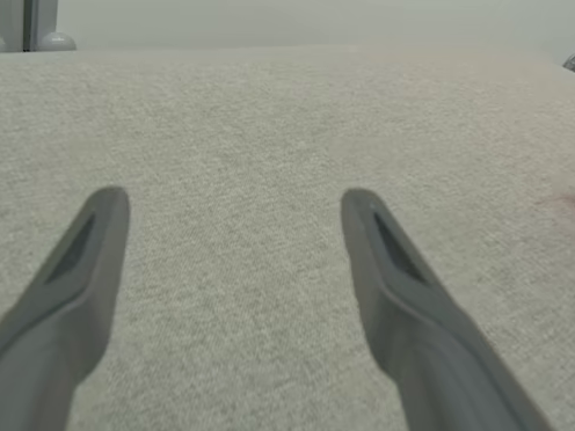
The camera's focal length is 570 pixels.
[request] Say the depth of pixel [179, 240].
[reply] 0.185 m
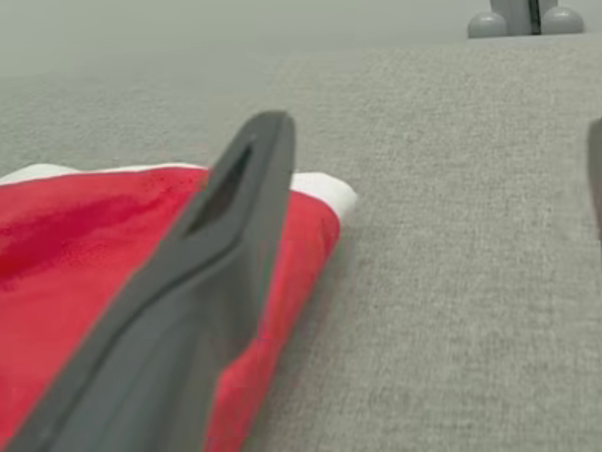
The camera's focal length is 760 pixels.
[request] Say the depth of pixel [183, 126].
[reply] 0.380 m
